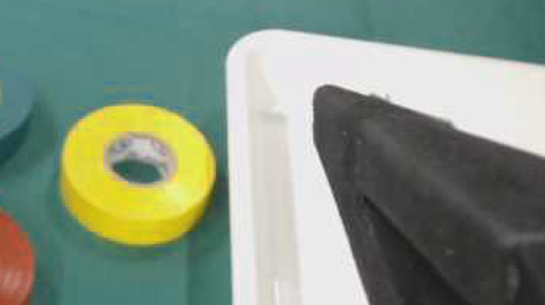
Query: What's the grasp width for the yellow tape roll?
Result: 7.0 cm
